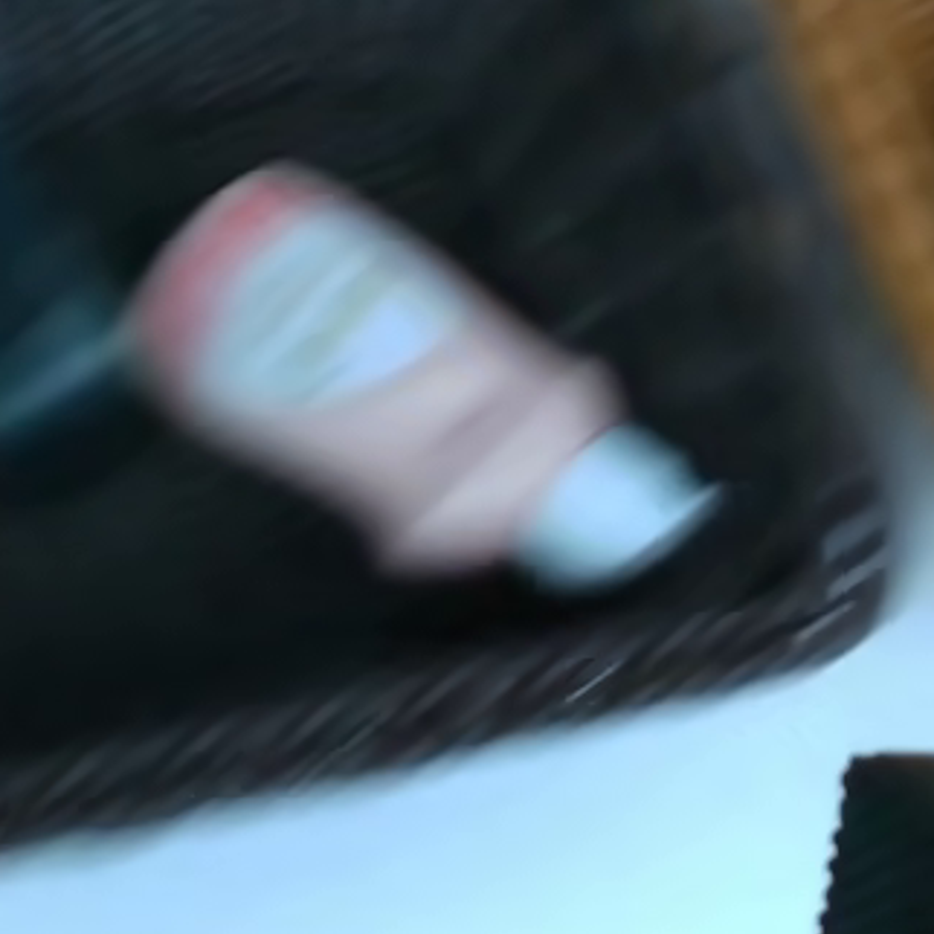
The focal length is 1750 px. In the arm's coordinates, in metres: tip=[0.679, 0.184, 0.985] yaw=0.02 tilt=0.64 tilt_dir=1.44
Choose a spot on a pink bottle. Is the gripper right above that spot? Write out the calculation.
Pink bottle: pixel (384, 381)
Going straight down, the gripper lands at: (117, 813)
Error right in the image: about 0.053 m
Error up in the image: about 0.080 m
Image right, in the arm's axes = (cos(yaw), sin(yaw)) = (cos(0.02), sin(0.02)) = (1.000, 0.020)
Image up, in the arm's axes = (-sin(yaw), cos(yaw)) = (-0.020, 1.000)
Move = error right * image right + error up * image up = 0.053 * (1.000, 0.020) + 0.080 * (-0.020, 1.000) = (0.051, 0.081) m
New position = tip + move = (0.679, 0.184) + (0.051, 0.081) = (0.730, 0.265) m
Distance to move = sqrt(0.051^2 + 0.081^2) = 0.096 m
Lined up (within 0.02 m)? 0.096 >= 0.02, so no
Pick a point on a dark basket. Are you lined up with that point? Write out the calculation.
Dark basket: pixel (227, 729)
Going straight down, the gripper lands at: (117, 813)
Error right in the image: about 0.017 m
Error up in the image: about 0.013 m
Image right, in the arm's axes = (cos(yaw), sin(yaw)) = (cos(0.02), sin(0.02)) = (1.000, 0.020)
Image up, in the arm's axes = (-sin(yaw), cos(yaw)) = (-0.020, 1.000)
Move = error right * image right + error up * image up = 0.017 * (1.000, 0.020) + 0.013 * (-0.020, 1.000) = (0.017, 0.013) m
New position = tip + move = (0.679, 0.184) + (0.017, 0.013) = (0.696, 0.197) m
Distance to move = sqrt(0.017^2 + 0.013^2) = 0.021 m
Lined up (within 0.02 m)? 0.021 >= 0.02, so no
